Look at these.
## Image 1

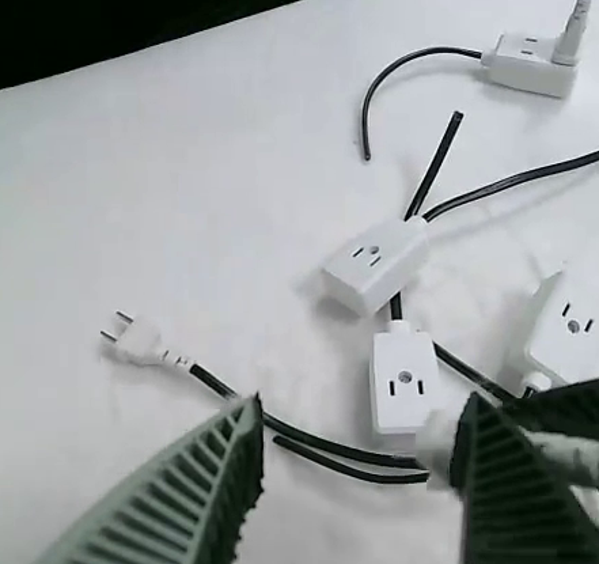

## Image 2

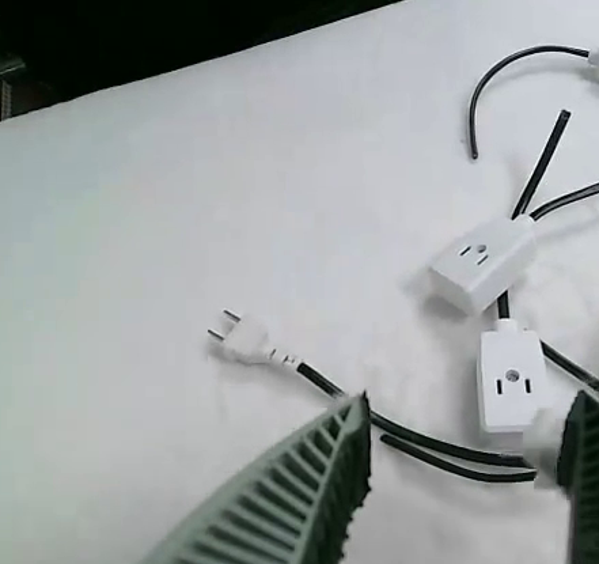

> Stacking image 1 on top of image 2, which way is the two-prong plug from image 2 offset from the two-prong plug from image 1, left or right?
right
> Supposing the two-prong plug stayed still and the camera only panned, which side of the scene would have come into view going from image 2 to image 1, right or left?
right
